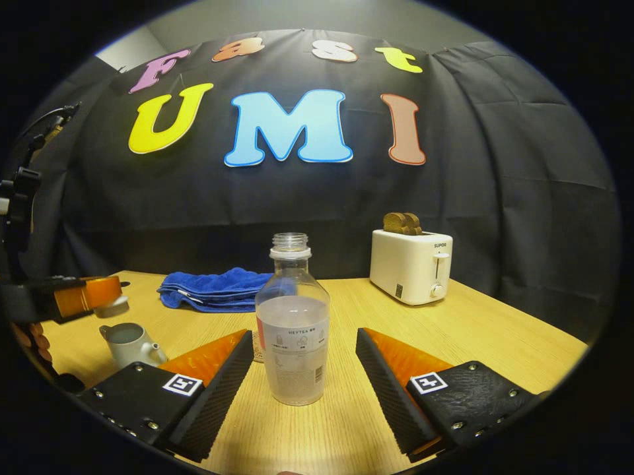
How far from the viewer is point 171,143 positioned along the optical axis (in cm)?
48.1

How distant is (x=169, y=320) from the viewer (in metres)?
0.296

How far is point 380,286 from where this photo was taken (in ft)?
1.603

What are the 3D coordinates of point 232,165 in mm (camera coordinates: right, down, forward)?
(-224, -222, 508)

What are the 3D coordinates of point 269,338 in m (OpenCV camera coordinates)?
(-0.033, 0.082, 0.133)

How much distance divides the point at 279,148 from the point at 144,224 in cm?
48.3

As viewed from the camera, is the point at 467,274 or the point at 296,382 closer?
the point at 296,382

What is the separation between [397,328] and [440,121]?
752mm

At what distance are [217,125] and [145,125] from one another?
1.054 ft

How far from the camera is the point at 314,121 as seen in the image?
1.690 feet

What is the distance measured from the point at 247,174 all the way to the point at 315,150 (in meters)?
0.195

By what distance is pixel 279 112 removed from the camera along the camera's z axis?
503 millimetres

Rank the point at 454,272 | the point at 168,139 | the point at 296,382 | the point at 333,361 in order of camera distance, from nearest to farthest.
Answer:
the point at 296,382 < the point at 333,361 < the point at 168,139 < the point at 454,272

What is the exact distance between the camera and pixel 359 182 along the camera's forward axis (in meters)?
0.548

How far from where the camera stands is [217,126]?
1.620 ft

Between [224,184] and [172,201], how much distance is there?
17.9 centimetres

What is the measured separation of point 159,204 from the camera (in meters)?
0.501

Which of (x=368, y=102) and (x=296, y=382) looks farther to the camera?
(x=368, y=102)

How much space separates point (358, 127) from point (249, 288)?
1.817 ft

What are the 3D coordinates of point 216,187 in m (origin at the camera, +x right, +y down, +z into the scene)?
(-0.270, -0.155, 0.515)

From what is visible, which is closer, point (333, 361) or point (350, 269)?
point (333, 361)

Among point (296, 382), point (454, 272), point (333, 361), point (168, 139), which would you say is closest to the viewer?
point (296, 382)

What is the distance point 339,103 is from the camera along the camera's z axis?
20.34 inches
